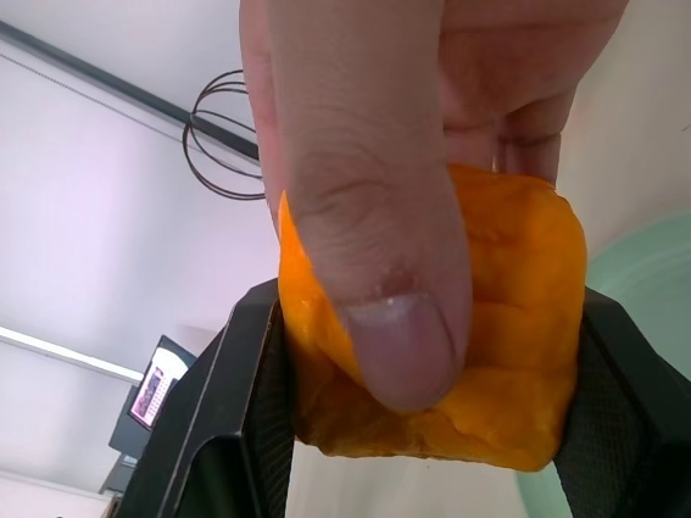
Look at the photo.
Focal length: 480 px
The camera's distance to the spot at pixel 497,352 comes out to 7 cm.
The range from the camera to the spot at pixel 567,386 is 7 cm.
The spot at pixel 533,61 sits 10 cm from the camera.
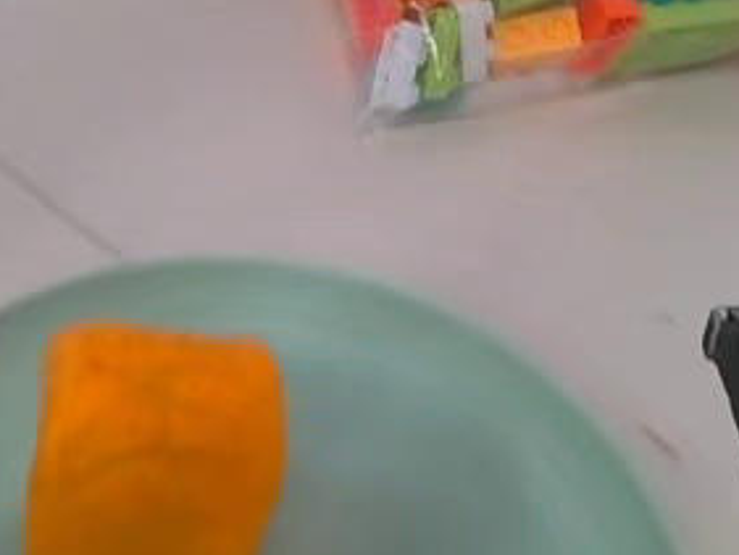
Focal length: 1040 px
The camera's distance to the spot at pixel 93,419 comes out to 21 cm.
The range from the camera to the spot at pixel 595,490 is 28 cm.
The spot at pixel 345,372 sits 30 cm from the camera.
